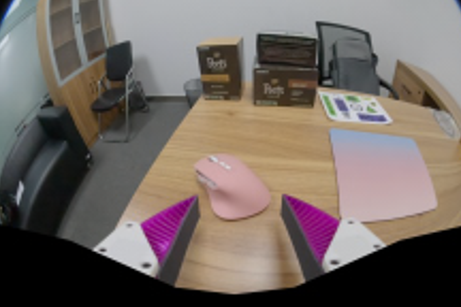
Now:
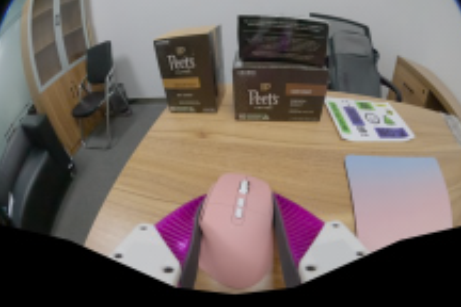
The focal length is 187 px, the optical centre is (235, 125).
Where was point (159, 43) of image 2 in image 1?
[201, 48]
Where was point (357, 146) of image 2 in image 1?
[340, 124]
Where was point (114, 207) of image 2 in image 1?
[167, 159]
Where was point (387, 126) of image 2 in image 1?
[368, 113]
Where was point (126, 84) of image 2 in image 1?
[144, 82]
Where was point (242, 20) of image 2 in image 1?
[260, 36]
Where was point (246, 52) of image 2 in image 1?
[262, 58]
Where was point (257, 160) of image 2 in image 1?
[268, 129]
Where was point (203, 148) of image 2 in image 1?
[232, 121]
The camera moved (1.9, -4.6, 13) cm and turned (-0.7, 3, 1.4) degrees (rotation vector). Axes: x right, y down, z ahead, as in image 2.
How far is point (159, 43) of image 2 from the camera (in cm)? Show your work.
In image 1: (201, 48)
Lens distortion: too large to triangulate
Estimated depth ≈ 26.1 cm
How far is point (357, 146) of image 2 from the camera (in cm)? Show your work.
In image 1: (340, 124)
Lens distortion: too large to triangulate
Estimated depth ≈ 25.2 cm
